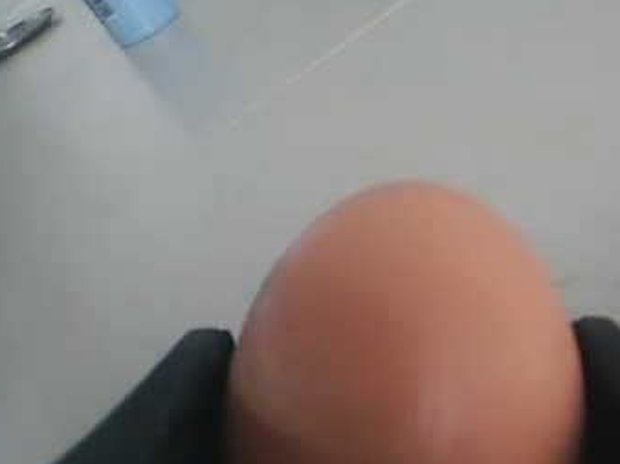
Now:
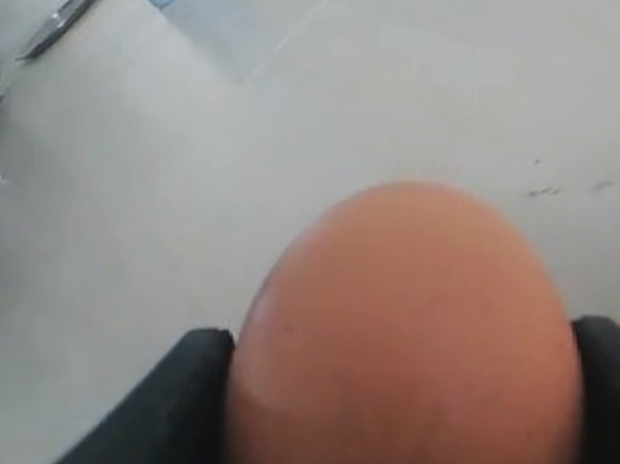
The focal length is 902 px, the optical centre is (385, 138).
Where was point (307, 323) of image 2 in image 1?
moved
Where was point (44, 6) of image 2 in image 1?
out of view
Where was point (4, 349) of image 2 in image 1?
out of view
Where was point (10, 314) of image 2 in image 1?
out of view
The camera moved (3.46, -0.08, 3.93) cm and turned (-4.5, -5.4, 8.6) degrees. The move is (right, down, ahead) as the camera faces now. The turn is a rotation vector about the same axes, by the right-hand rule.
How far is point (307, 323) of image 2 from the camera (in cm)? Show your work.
Match in image 1: it moved, so can't triangulate
Estimated depth: about 9.5 cm
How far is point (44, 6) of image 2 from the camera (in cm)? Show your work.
Match in image 1: out of view, so can't triangulate
Estimated depth: about 188.6 cm
